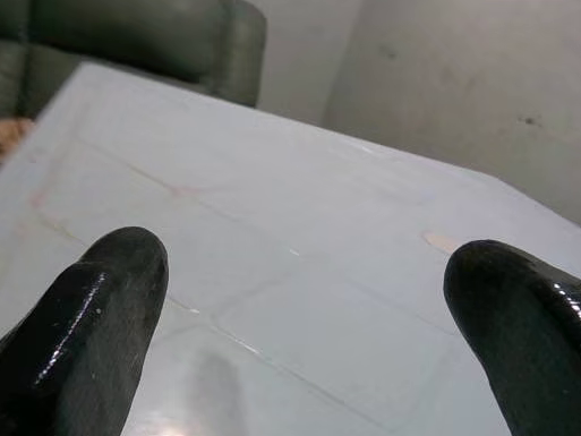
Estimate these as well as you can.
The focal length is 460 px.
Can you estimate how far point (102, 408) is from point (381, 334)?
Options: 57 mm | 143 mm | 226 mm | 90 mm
226 mm
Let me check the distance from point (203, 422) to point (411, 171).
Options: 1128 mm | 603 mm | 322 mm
603 mm
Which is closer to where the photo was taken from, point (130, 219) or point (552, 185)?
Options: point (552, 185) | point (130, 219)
point (130, 219)
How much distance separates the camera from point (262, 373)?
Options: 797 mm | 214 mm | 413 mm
214 mm
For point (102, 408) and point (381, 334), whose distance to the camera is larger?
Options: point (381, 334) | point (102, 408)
point (381, 334)
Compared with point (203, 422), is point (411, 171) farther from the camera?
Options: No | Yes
Yes
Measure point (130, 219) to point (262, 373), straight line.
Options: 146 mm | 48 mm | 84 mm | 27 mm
146 mm
